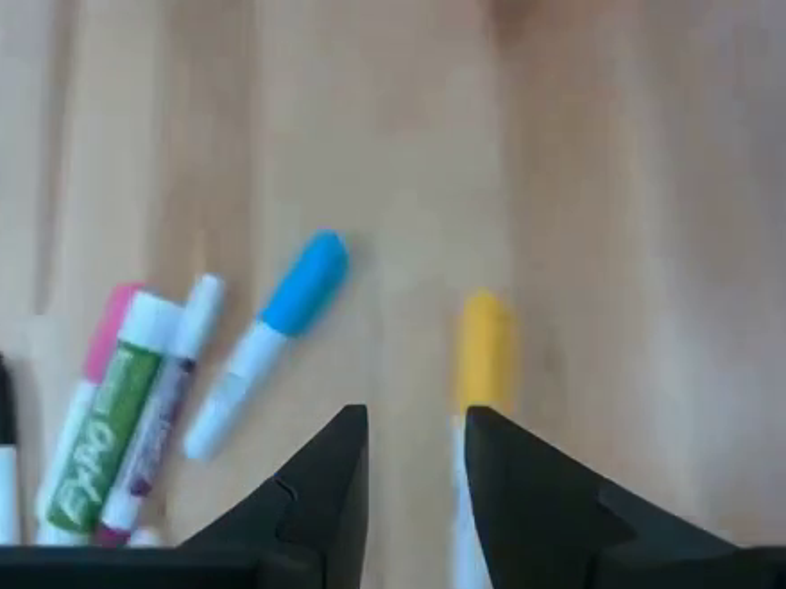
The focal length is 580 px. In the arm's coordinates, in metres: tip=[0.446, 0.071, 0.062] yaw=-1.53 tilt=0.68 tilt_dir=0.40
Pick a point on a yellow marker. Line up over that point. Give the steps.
Yellow marker: at (484, 355)
Spot straight below the gripper: (460, 447)
Error right in the image ≈ 0.009 m
Error up in the image ≈ 0.026 m
Image right, in the arm's axes = (cos(yaw), sin(yaw)) = (cos(-1.53), sin(-1.53)) = (0.041, -0.999)
Image up, in the arm's axes = (-sin(yaw), cos(yaw)) = (0.999, 0.041)
Move = error right * image right + error up * image up = 0.009 * (0.041, -0.999) + 0.026 * (0.999, 0.041) = (0.026, -0.008) m
Target = tip + move = (0.446, 0.071) + (0.026, -0.008) = (0.472, 0.063) m
Length of the move = sqrt(0.026^2 + (-0.008)^2) = 0.027 m
Lined up before the move (within 0.02 m)? 0.027 >= 0.02, so no
